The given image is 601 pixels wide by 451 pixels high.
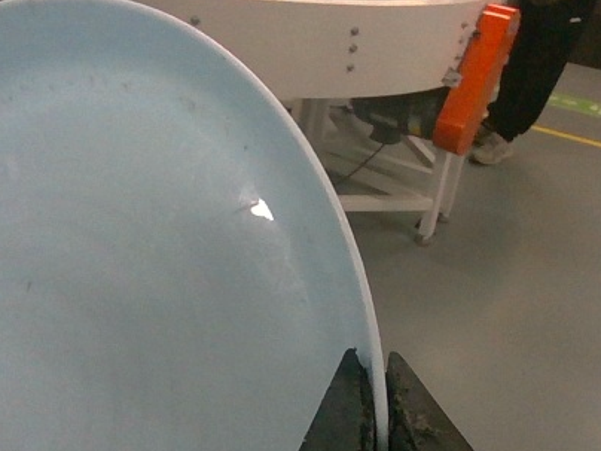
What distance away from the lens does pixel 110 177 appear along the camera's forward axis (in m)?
0.139

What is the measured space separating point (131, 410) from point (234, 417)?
0.023 meters

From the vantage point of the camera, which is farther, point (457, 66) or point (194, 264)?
point (457, 66)

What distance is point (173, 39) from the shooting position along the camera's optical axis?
5.01 inches

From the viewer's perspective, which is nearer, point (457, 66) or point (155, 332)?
point (155, 332)

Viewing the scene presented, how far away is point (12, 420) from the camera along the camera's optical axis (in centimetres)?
13.3

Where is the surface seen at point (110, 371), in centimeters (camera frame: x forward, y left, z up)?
(12.7, 4.0, -3.1)

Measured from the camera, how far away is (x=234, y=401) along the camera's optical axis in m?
0.117

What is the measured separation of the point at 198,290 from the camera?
0.409 feet

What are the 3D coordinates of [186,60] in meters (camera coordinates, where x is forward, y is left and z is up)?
(0.129, 0.024, 0.035)

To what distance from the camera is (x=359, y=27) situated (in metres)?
1.417

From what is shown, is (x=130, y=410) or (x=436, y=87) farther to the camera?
(x=436, y=87)

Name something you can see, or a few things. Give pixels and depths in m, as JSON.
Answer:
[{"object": "blue tray", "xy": [84, 314], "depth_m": 0.133}]

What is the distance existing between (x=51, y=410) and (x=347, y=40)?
1388 mm

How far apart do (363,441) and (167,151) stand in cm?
8.2

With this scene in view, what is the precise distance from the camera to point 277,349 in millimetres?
114

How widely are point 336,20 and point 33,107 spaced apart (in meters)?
1.330

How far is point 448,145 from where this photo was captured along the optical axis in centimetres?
169.2
